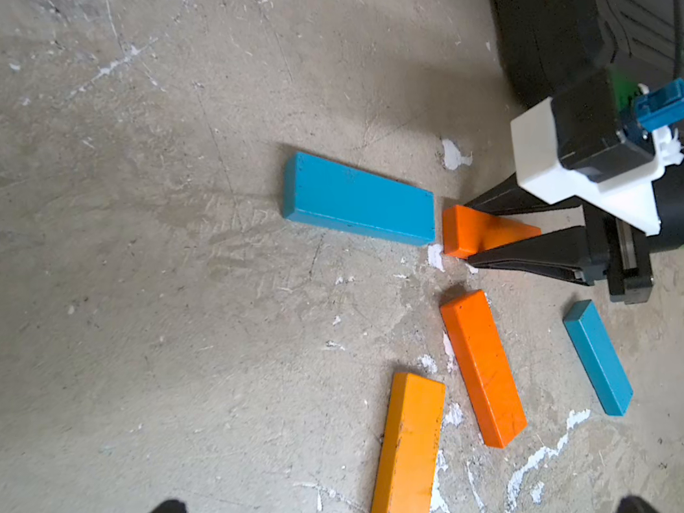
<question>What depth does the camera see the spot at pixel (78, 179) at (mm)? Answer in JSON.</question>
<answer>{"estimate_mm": 188}</answer>
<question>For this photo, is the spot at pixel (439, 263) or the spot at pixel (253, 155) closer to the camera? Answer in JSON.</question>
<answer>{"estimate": "spot at pixel (253, 155)"}</answer>
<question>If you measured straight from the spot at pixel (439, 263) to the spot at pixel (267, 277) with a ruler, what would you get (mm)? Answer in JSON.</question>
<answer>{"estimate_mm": 114}</answer>
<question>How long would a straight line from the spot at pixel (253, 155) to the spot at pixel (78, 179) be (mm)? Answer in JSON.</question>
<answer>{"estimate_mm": 72}</answer>
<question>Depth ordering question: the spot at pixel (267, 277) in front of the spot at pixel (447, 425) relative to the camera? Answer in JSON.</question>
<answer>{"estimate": true}</answer>
